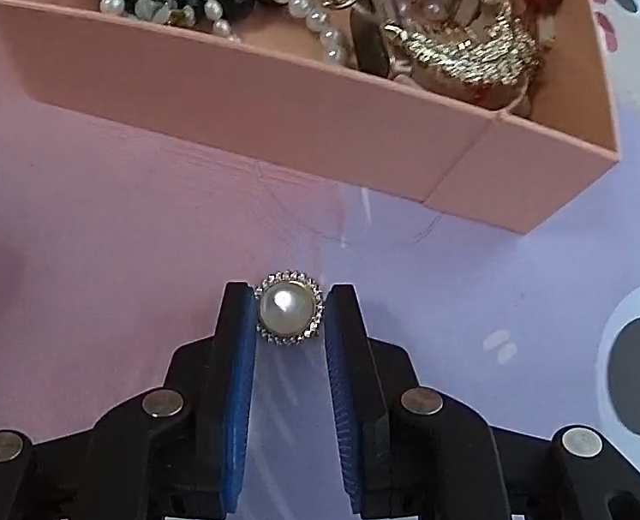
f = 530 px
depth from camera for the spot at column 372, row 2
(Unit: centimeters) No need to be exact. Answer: About 15 cm.
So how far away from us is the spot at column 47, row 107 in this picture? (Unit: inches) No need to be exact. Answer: About 6 in.
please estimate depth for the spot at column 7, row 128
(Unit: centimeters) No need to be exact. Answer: About 14 cm.
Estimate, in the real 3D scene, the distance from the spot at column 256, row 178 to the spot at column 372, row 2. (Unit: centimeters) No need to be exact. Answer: About 7 cm.
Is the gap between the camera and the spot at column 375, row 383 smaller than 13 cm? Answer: Yes.
